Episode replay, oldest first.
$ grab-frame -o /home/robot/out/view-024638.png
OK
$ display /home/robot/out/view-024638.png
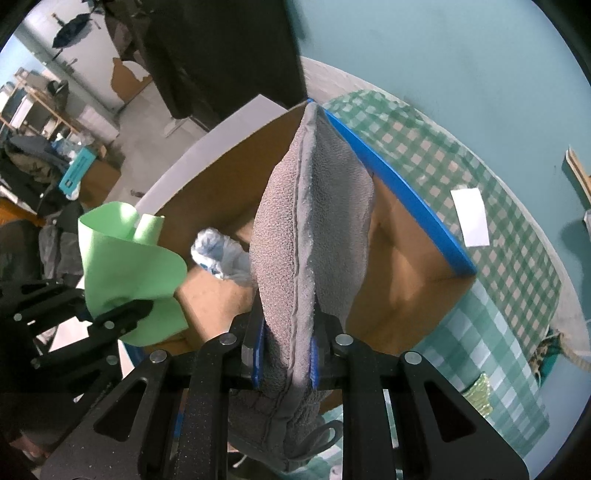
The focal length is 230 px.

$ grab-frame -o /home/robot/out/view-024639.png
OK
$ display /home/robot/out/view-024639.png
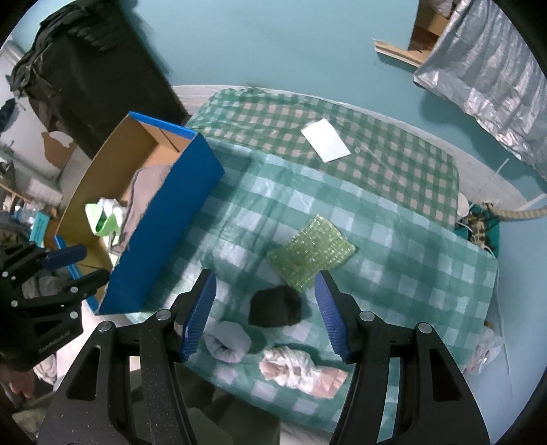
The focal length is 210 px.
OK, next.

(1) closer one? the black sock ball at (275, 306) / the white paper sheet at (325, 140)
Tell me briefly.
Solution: the black sock ball
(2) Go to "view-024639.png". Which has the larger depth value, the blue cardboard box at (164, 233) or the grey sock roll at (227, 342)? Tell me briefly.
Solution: the blue cardboard box
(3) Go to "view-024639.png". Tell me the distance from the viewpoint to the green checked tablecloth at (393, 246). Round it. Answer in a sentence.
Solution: Its depth is about 28 centimetres.
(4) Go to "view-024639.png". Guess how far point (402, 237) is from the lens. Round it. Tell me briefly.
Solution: About 28 centimetres from the camera.
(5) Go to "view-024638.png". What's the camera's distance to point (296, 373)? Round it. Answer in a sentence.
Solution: That's 8 centimetres.
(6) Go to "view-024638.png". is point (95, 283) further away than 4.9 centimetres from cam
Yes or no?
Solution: yes
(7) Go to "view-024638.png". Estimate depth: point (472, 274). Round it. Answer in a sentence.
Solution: It's about 13 centimetres away.
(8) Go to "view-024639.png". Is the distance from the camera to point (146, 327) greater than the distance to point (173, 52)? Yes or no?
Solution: no
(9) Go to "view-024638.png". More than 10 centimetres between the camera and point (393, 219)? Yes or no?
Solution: yes
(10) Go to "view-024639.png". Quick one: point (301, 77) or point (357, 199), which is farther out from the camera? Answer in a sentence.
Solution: I'd go with point (301, 77).
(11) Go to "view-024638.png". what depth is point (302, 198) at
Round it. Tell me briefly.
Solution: 10 centimetres, roughly.
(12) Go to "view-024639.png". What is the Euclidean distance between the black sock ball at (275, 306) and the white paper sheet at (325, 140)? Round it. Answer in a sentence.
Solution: I'd say 65 centimetres.
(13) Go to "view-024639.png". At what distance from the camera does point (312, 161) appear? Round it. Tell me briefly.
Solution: Looks like 70 centimetres.
